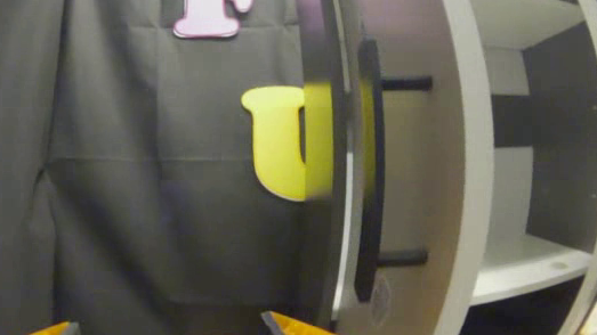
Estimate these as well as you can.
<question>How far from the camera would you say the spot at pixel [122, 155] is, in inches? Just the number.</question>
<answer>28.7</answer>
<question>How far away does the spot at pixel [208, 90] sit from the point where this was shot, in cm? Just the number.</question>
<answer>76.6</answer>
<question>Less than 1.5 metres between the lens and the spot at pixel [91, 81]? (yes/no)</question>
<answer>Yes.</answer>
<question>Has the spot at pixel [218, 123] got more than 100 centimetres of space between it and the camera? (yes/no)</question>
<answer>No.</answer>
